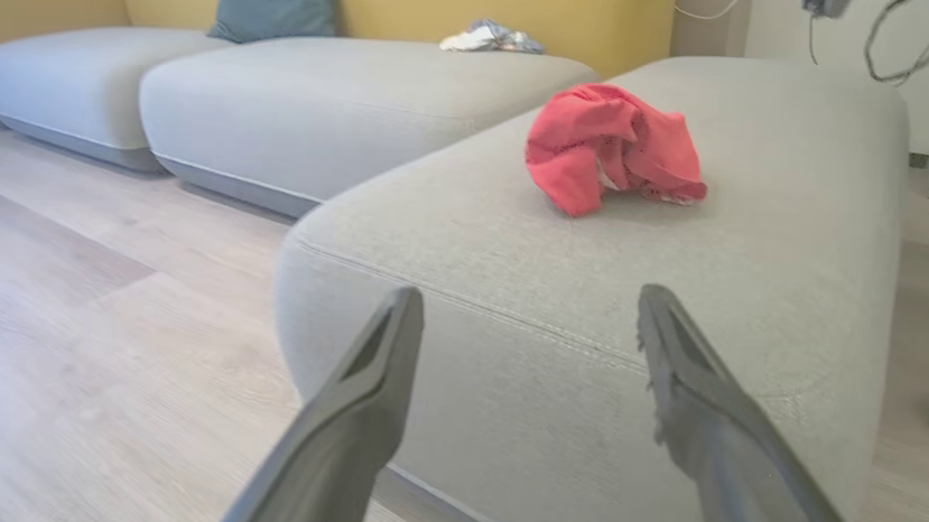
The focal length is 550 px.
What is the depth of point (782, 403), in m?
0.344
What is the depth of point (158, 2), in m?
2.146
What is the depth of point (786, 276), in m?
0.421
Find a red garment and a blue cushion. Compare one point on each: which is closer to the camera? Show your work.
Red garment: at (606, 145), depth ≈ 45.6 cm
Blue cushion: at (277, 2), depth ≈ 163.0 cm
Depths: 45.6 < 163.0
Answer: red garment
